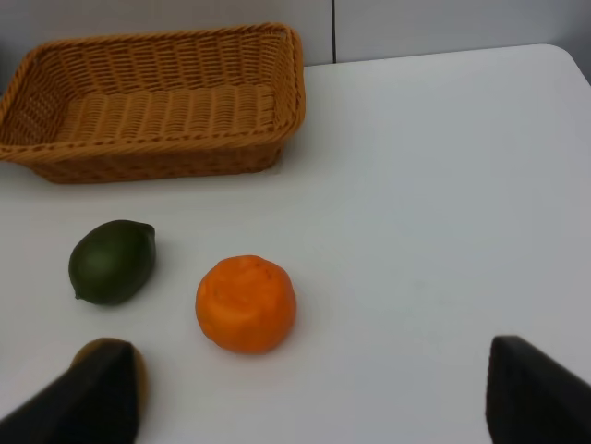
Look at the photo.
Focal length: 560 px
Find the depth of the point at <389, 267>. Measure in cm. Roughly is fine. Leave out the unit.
47

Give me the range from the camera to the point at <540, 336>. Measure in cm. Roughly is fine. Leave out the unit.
42

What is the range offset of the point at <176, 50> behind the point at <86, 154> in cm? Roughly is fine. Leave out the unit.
15

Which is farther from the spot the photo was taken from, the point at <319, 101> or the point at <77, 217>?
point at <319, 101>

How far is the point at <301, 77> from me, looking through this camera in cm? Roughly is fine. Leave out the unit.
57

